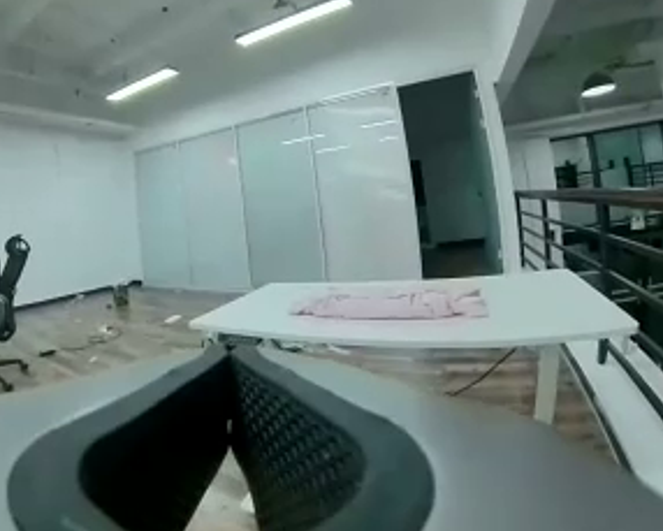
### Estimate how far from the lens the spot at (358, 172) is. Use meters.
3.72 m

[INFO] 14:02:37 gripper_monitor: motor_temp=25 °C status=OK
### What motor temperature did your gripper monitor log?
The log gives a motor temperature of 25 °C.

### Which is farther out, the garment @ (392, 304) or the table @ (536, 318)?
the garment

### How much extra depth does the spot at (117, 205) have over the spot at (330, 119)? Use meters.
0.83 m

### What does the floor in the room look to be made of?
The floor looks like wood or wood-effect planks.

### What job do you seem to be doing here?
Probably folding or handling cloth

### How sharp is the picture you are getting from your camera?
Slightly soft and grainy

